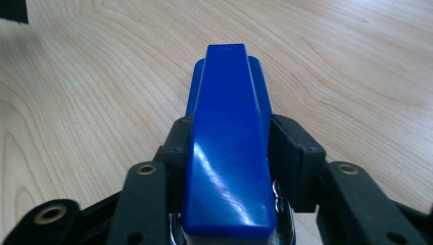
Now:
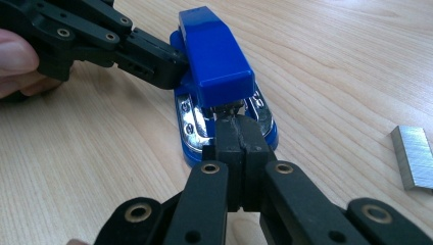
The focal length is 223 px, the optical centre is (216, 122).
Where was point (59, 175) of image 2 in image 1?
out of view
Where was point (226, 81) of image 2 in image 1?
moved
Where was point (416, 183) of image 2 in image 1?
out of view
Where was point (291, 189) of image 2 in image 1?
on the gripper
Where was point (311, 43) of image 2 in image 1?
out of view
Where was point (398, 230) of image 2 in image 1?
on the gripper
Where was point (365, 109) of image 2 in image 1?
out of view
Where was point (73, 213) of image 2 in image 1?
out of view
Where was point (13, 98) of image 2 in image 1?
out of view
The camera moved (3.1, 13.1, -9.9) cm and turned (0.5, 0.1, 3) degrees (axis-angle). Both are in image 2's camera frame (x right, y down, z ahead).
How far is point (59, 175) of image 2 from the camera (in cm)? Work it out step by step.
Same point in image 1: out of view, so can't triangulate
Depth ≈ 13.8 cm
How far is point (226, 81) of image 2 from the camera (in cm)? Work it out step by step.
Same point in image 1: it moved, so can't triangulate
Depth ≈ 8.2 cm
